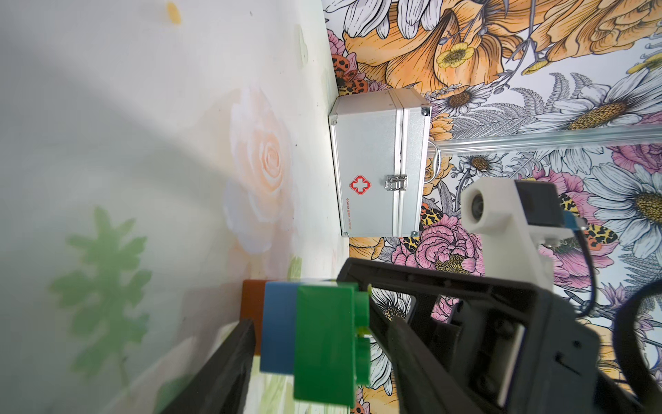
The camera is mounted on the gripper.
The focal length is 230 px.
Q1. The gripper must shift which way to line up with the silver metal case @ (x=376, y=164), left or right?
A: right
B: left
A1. A: right

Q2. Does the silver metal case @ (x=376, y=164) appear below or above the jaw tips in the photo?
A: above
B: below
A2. A: above

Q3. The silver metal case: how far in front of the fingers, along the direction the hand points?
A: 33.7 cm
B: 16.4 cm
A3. A: 33.7 cm

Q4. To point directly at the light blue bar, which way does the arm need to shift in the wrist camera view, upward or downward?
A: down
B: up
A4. B: up

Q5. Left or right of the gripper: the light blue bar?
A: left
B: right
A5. A: left

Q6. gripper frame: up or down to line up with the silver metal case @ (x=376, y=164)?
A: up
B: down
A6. B: down

